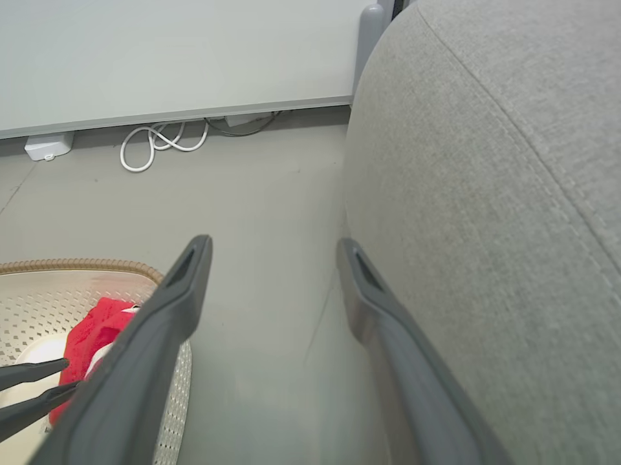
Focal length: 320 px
Where in the image do you see a small white box, and how far from the camera (in inches)?

50,146, 25.2 inches

What's nearer the camera in this picture, pixel 84,136 or pixel 590,243?

pixel 590,243

Taking 10 inches as the threshold, is pixel 554,179 beyond it from the camera? (Y/N)

N

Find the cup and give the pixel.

not found

